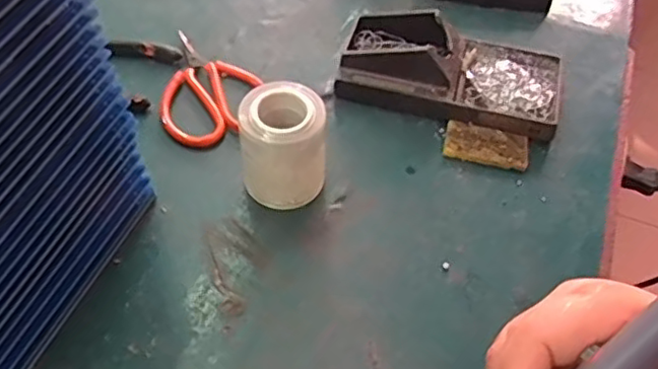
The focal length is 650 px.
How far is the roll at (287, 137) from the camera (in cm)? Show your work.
Endpoints: (282, 80), (282, 210)
True size: about 8.0 cm
Size in pixels = 210 - 80 = 130 px
Distance = focal length * true size / size in pixels = 650 * 8.0 / 130 = 40.0 cm
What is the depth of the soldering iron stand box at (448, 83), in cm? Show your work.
Endpoints: (344, 46), (561, 92)
True size: about 16.4 cm
Size in pixels = sqrt((561 - 344)^2 + (92 - 46)^2) = 222 px
Distance = focal length * true size / size in pixels = 650 * 16.4 / 222 = 48.0 cm
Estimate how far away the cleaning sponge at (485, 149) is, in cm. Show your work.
Endpoints: (444, 136), (528, 153)
True size: about 6.1 cm
Size in pixels = sqrt((528 - 444)^2 + (153 - 136)^2) = 86 px
Distance = focal length * true size / size in pixels = 650 * 6.1 / 86 = 46.1 cm
